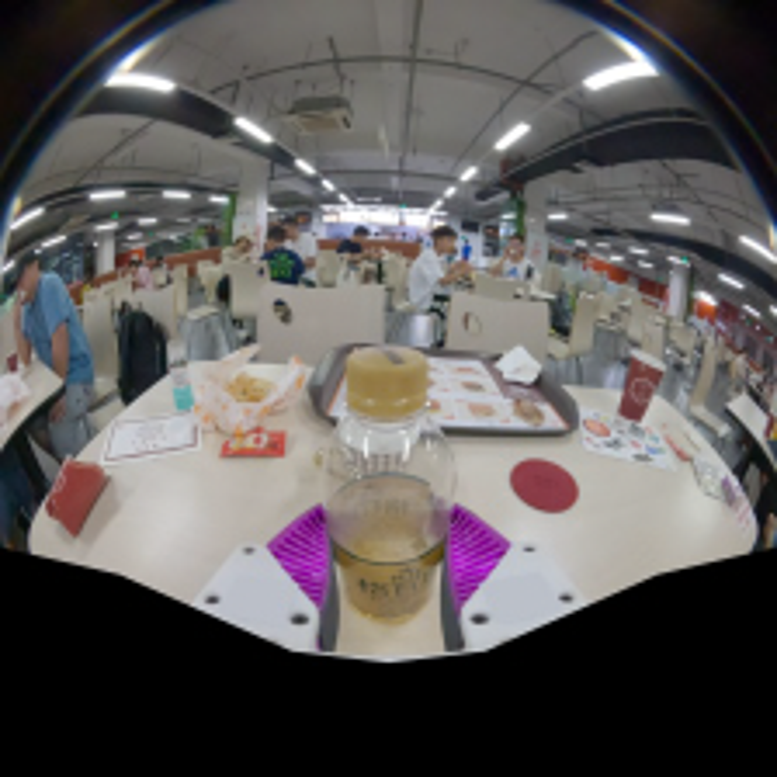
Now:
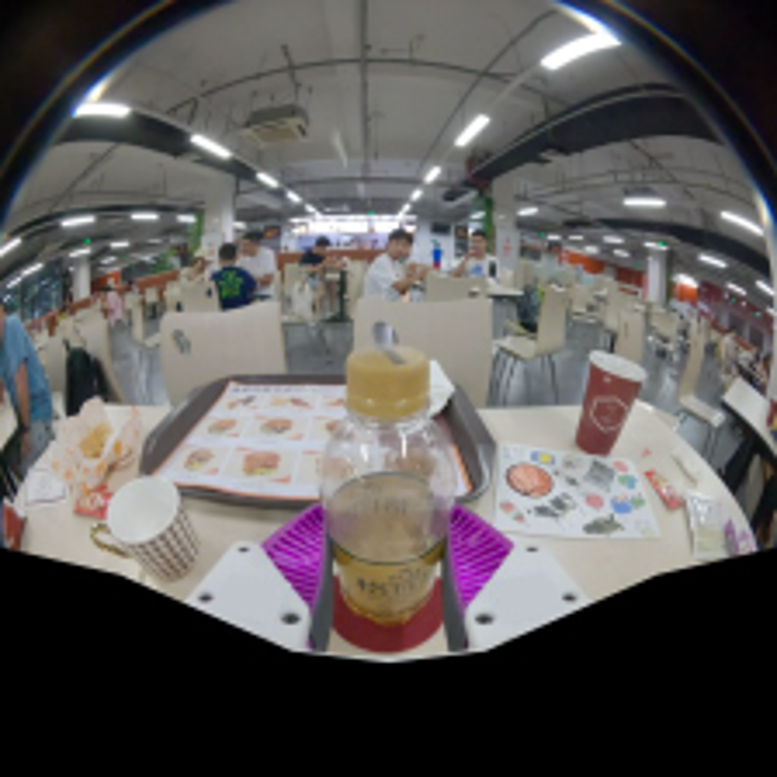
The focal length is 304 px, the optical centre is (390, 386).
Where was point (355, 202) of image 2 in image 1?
[387, 195]
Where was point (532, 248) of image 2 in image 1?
[559, 252]
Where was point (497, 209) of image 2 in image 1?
[529, 212]
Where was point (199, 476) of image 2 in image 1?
hidden
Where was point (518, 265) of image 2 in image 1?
[546, 268]
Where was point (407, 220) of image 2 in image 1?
[438, 215]
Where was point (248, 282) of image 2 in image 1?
[297, 265]
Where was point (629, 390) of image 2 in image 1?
[656, 377]
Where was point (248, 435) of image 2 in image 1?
hidden
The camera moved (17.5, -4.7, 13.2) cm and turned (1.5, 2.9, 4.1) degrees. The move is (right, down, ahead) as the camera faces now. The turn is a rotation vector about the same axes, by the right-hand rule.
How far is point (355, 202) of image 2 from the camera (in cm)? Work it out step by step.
In image 1: (387, 195)
Lens distortion: too large to triangulate
Depth by eye ≈ 662.9 cm
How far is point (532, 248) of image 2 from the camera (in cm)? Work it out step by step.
In image 1: (559, 252)
Lens distortion: too large to triangulate
Depth by eye ≈ 635.2 cm
